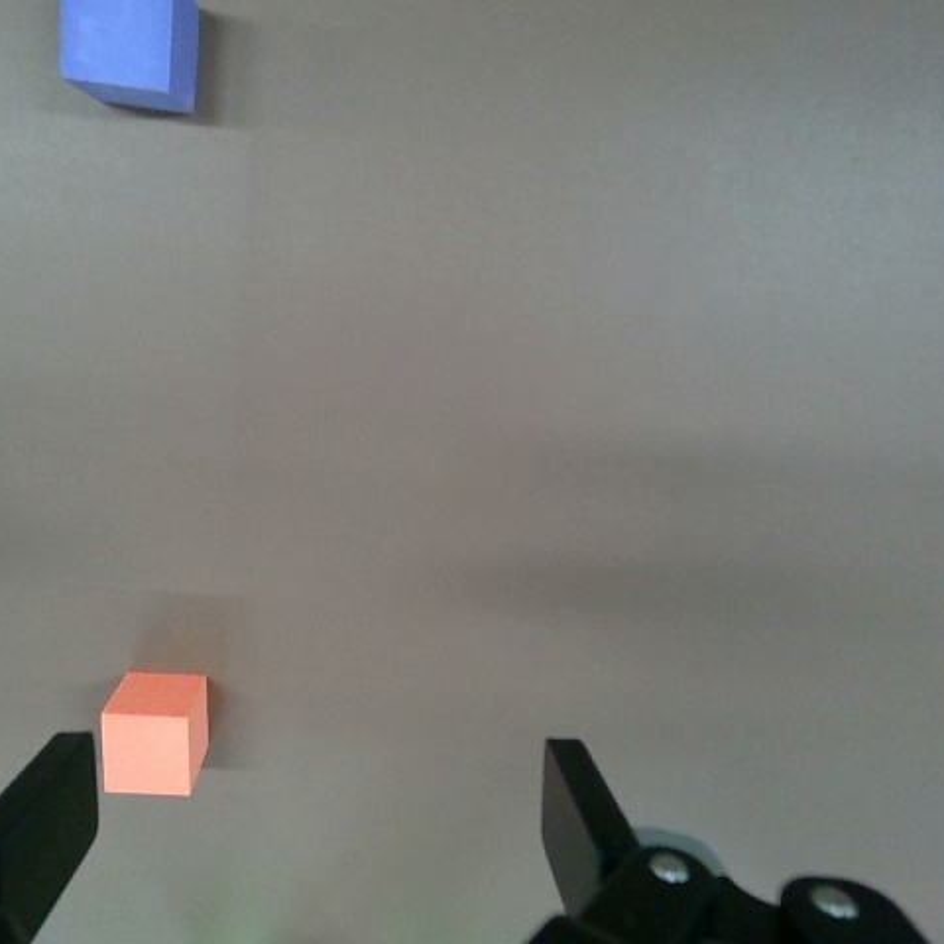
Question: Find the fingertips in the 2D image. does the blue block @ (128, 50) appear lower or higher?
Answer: higher

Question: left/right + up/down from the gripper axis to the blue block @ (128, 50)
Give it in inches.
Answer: left by 4.8, then up by 10.2

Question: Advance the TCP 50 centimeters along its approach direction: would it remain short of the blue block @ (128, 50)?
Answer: no

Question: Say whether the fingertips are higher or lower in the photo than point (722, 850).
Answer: higher

